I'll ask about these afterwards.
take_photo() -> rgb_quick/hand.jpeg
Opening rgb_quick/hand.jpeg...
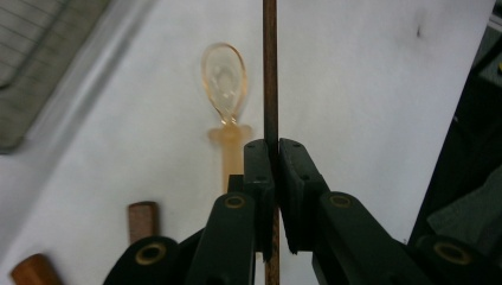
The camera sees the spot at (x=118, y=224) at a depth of 0.155 m.
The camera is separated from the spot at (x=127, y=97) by 0.166 m.
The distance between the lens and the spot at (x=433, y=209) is 0.225 m.
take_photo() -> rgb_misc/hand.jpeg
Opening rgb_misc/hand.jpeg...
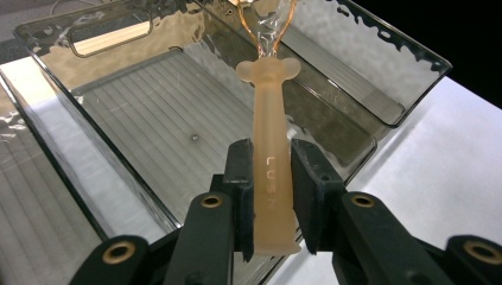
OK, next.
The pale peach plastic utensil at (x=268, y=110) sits 0.088 m from the camera.
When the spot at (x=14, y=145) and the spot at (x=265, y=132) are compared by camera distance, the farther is the spot at (x=14, y=145).
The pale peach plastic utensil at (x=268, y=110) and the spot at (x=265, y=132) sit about 0.008 m from each other.
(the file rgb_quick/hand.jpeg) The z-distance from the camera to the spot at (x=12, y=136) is 0.146 m.
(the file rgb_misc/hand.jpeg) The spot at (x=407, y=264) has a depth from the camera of 0.048 m.
